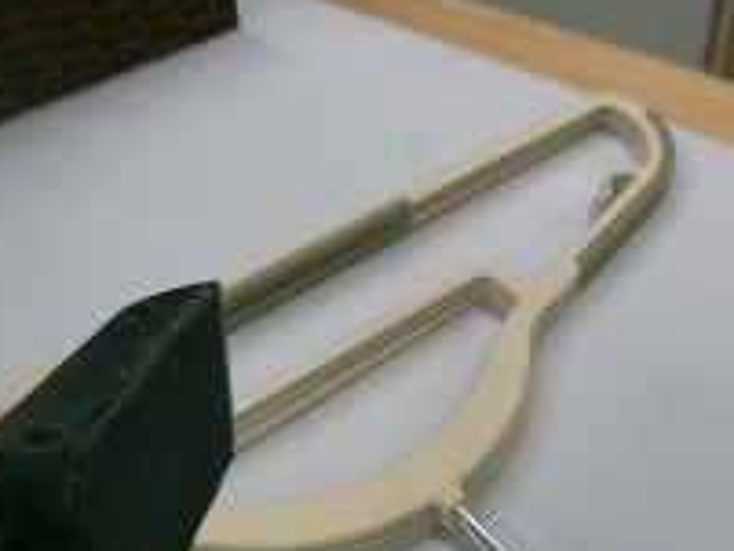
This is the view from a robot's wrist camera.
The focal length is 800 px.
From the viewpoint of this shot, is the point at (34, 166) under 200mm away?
nope
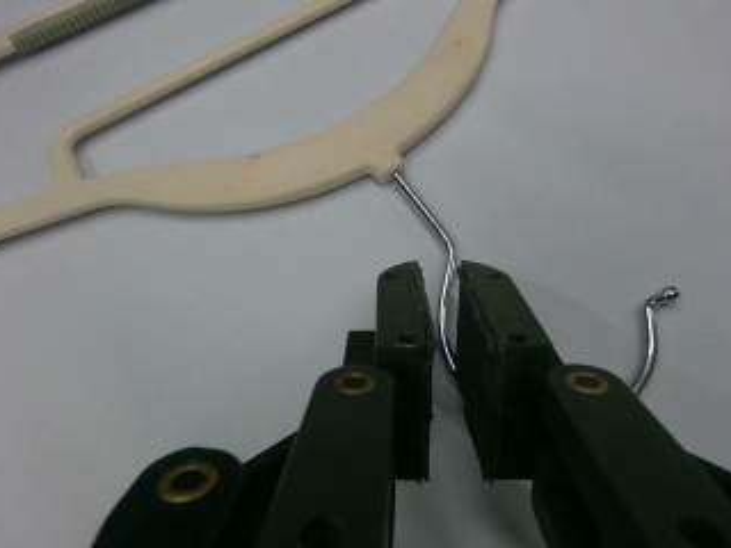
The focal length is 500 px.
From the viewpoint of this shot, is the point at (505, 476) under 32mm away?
nope
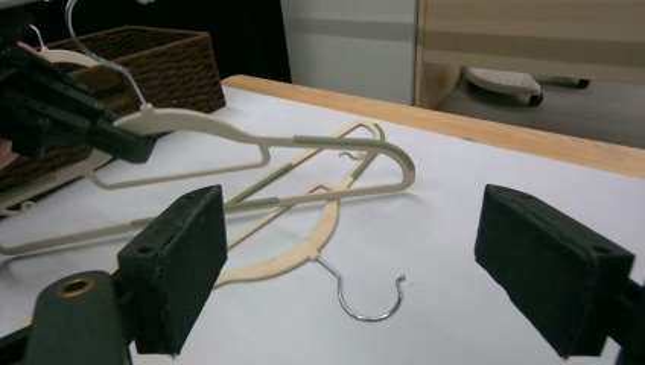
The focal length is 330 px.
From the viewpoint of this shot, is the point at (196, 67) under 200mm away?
nope
